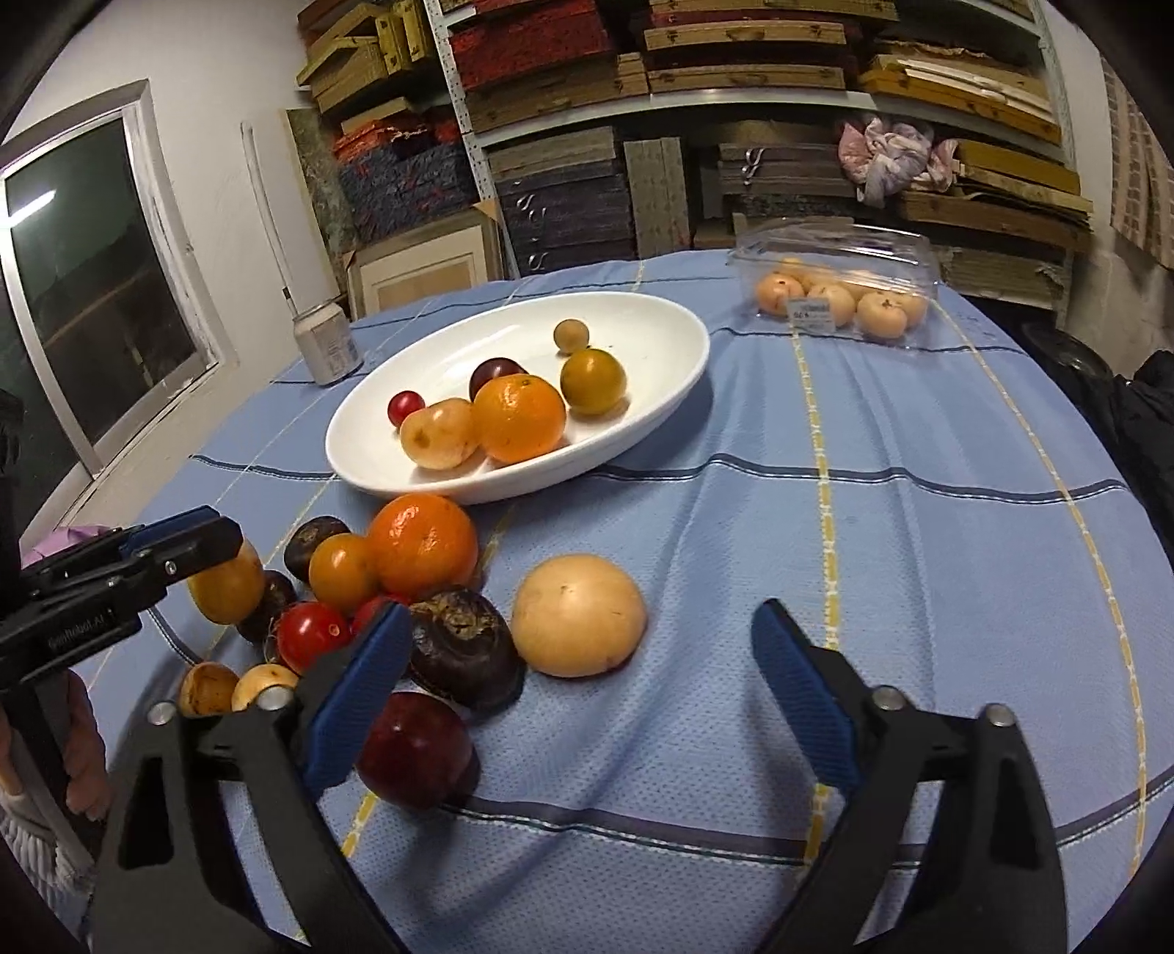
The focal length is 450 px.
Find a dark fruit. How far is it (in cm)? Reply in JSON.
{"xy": [417, 753], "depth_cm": 10.7}
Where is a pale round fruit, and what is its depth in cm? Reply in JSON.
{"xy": [580, 617], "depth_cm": 13.9}
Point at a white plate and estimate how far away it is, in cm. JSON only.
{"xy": [658, 339], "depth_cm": 30.6}
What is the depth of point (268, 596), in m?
0.182
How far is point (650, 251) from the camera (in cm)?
120.7
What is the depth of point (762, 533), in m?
0.180
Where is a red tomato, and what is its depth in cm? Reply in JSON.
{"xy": [312, 630], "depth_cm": 14.0}
